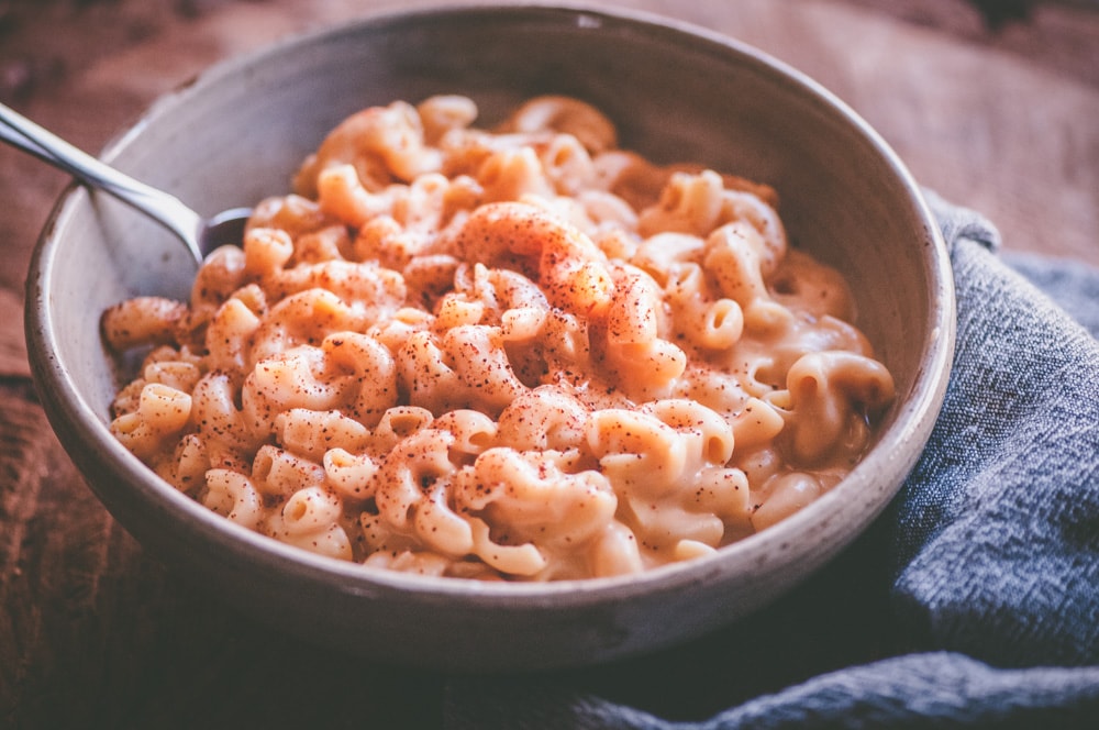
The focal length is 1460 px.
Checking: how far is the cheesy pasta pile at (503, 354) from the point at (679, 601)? 6.0 cm.
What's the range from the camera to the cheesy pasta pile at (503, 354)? 24.6 cm.
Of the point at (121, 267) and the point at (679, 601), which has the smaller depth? The point at (679, 601).
